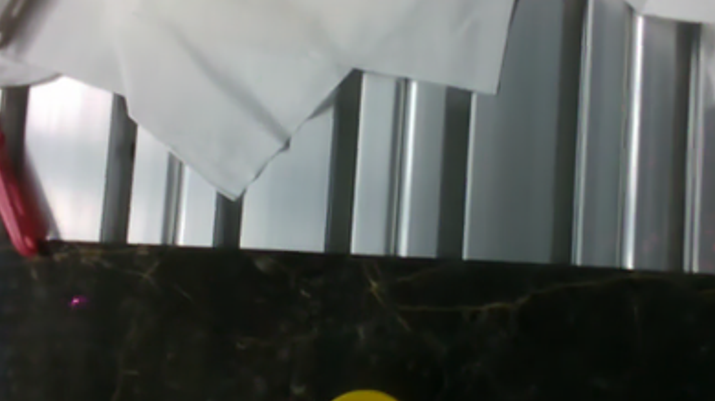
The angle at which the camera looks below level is 84 deg.
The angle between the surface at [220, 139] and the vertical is 86 deg.
